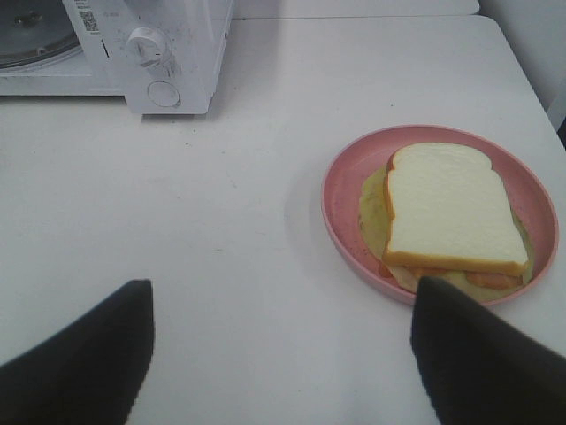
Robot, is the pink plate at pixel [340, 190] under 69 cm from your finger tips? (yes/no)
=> yes
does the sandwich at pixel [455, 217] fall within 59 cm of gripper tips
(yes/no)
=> yes
